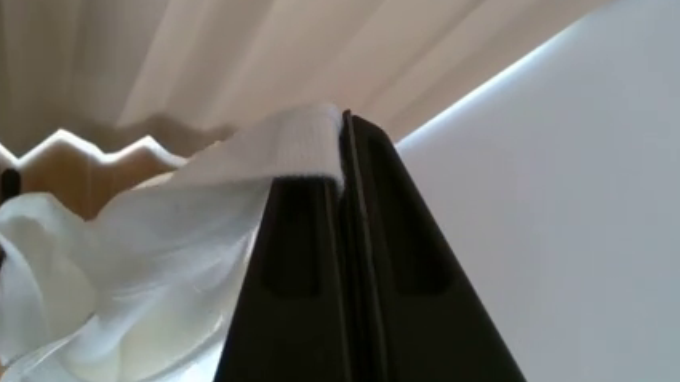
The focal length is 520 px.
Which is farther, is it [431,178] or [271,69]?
[431,178]

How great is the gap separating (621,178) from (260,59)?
694 millimetres

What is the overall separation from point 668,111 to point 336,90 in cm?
59.9

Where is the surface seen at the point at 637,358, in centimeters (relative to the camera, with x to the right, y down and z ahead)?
(51.9, 29.3, 97.0)

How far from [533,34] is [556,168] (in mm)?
278

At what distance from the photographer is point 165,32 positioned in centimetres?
84.5

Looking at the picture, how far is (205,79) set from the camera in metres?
1.019

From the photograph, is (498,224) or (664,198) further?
(498,224)

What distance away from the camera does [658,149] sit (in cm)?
91.8

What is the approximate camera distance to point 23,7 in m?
0.711

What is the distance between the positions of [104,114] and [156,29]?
0.350m

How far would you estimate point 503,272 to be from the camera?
4.025ft

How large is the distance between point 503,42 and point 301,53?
388 millimetres

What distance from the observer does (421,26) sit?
923 millimetres

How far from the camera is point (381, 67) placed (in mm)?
1052

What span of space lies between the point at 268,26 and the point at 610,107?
639mm

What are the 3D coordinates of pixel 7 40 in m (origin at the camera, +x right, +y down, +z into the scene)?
(-0.520, -0.234, 0.754)

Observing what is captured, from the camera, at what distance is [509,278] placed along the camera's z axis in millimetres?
1219

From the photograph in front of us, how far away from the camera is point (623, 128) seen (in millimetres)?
966

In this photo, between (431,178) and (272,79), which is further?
(431,178)

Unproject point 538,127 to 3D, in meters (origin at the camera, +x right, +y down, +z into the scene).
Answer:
(0.413, -0.135, 1.115)
